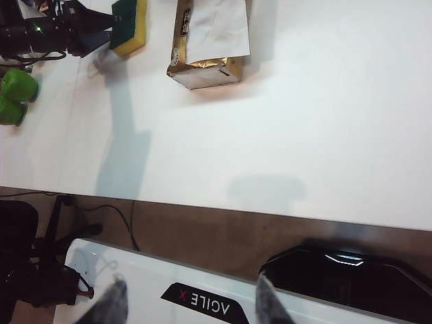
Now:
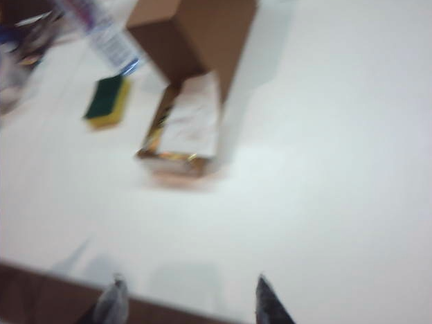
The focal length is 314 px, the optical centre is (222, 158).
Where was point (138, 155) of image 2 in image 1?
[168, 72]
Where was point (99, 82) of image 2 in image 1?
[116, 4]
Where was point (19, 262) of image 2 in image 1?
[92, 197]
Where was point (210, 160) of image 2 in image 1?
[247, 61]
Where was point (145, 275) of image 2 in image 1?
[204, 191]
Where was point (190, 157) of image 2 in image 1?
[222, 61]
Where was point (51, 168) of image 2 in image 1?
[96, 108]
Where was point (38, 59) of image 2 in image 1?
[54, 0]
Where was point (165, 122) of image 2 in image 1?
[187, 27]
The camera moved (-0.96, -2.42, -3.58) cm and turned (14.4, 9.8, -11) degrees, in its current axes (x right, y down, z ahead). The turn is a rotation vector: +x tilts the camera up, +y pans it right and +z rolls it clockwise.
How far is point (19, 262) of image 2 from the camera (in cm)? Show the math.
Same point in image 1: (92, 197)
Lens distortion: small
Without the rotation = (92, 197) rotated by (-14.4, -9.8, 11) degrees = (-1, 253)
Parallax in x = -1 − 19 = -20 px
Pixels from centre = -1 − 222 = -223 px
Depth = (focal length × move right − pixels from centre × move ahead) / parallax = (314 × (-0.96) − (-223) × (-3.58)) / (-20) = (-301.44 − 798.34) / (-20) = -1099.78 / (-20) = 55.0 cm
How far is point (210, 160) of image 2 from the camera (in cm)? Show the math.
Same point in image 1: (247, 61)
Lens distortion: small
Without the rotation = (247, 61) rotated by (-14.4, -9.8, 11) degrees = (203, 144)
Parallax in y = 144 − 160 = -16 px
Pixels from centre = 144 − 158 = -14 px
Depth = (focal length × move down − pixels from centre × move ahead) / parallax = (314 × (-2.42) − (-14) × (-3.58)) / (-16) = (-759.88 − 50.12) / (-16) = -810 / (-16) = 50.6 cm
